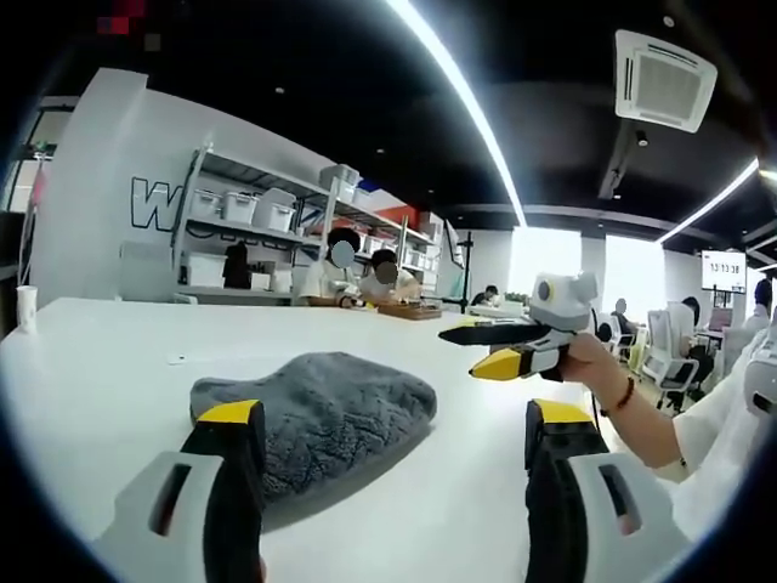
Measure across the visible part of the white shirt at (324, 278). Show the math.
True size ~ 35.9 cm
Endpoints: (304, 277), (354, 280)
Size in the image = sqrt((354 - 304)**2 + (280 - 277)**2) = 50 px
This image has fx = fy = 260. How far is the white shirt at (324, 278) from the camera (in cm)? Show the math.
Depth = focal length * true size / size in the image = 260 * 35.9 / 50 = 186.7 cm
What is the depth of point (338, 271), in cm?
179.6
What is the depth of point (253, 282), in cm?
230.1
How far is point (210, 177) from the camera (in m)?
1.910
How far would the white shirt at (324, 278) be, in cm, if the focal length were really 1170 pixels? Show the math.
Depth = focal length * true size / size in the image = 1170 * 35.9 / 50 = 840.1 cm
